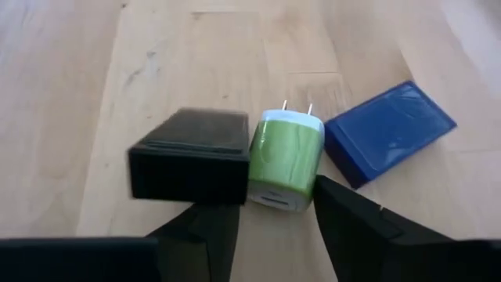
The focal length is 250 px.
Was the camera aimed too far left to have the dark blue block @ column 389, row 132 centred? yes
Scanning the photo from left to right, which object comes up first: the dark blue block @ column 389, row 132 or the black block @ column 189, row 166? the black block
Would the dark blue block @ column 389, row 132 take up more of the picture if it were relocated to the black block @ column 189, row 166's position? yes
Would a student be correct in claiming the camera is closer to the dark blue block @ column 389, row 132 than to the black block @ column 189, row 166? no
